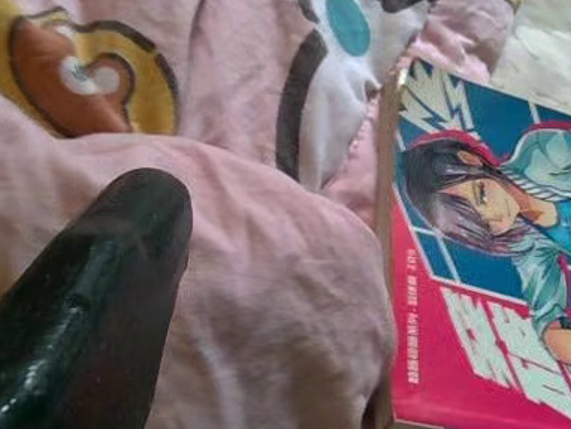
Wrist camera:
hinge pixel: hinge not found
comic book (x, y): 534,269
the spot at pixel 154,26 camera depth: 8.3 inches
